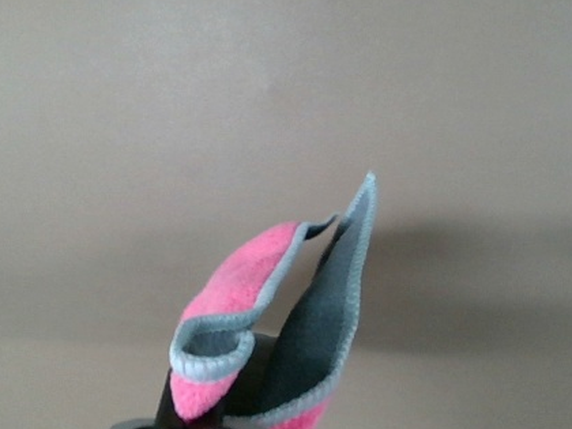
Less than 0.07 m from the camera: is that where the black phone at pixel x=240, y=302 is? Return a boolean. This photo doesn't show any black phone.
Point to the towel, then give the depth in metres. x=322, y=331, 0.164 m
From this vantage point, how far off is pixel x=313, y=421? Tell me briefly. It's about 0.151 m away.
